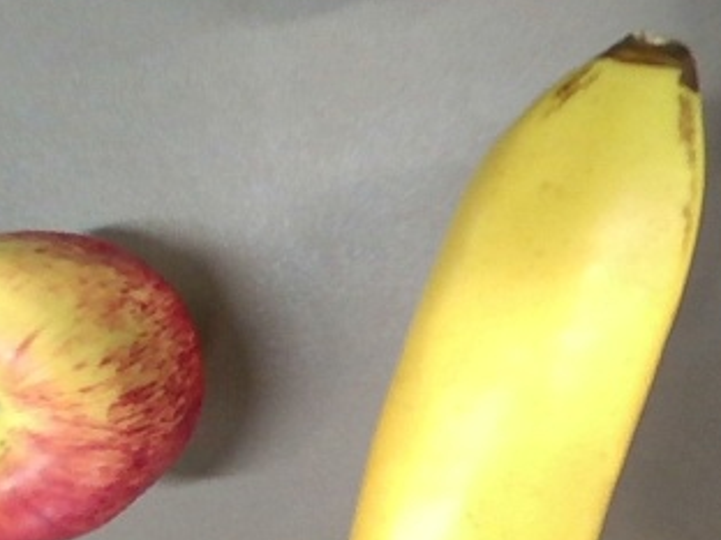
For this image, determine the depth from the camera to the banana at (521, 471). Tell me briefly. About 119 millimeters.
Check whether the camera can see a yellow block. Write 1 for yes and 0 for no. 0
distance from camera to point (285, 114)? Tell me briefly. 243 millimeters.
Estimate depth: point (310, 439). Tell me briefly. Roughly 250 millimeters from the viewpoint.
